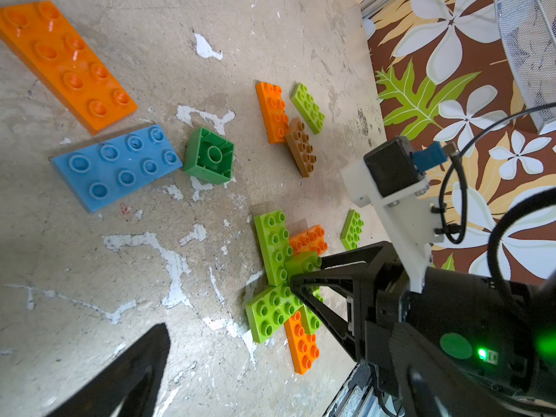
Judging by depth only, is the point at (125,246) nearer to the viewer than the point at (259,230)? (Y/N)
Y
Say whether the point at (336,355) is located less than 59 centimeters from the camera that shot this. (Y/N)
Y
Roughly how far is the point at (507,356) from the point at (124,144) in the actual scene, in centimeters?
24.6
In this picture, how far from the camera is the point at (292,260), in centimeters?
23.0
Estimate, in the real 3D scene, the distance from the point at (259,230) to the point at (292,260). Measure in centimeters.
4.3
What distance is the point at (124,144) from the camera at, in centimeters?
14.9
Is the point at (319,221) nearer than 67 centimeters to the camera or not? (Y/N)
Y
